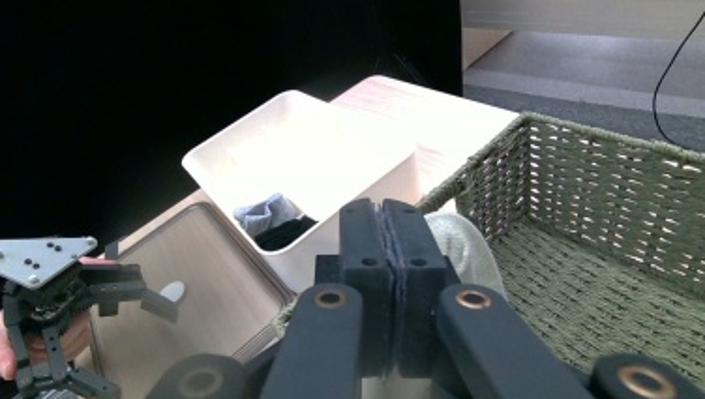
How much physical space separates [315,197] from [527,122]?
271mm

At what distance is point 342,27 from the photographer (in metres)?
1.53

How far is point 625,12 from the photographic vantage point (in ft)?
4.32

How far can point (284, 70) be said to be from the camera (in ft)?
4.79

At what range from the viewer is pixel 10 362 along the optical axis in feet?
1.01

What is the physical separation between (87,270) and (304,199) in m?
0.25

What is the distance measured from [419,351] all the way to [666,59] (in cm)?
193.1

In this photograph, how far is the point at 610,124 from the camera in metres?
1.39

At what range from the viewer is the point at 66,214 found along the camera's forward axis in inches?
47.28

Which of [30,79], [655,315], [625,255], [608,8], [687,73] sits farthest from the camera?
[687,73]

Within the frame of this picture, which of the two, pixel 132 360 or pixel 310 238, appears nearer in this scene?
pixel 310 238

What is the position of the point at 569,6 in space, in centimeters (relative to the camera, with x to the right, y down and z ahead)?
(74.5, -66.6, 143.1)

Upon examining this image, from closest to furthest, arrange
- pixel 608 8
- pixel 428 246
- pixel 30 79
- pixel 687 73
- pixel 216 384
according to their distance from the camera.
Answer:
pixel 216 384, pixel 428 246, pixel 30 79, pixel 608 8, pixel 687 73

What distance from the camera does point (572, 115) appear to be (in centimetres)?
148.8

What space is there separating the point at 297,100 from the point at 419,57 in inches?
43.14

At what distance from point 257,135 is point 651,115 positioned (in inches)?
53.71

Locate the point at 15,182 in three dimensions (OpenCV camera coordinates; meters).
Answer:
(-0.937, -0.047, 1.092)

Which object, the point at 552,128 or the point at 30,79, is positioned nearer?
the point at 552,128

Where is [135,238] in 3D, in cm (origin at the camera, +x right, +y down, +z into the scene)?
(-32.2, 5.8, 58.9)

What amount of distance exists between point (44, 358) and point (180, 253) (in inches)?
8.64

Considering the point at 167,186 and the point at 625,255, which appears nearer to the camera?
the point at 625,255

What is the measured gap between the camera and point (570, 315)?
318 mm

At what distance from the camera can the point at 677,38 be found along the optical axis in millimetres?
1257
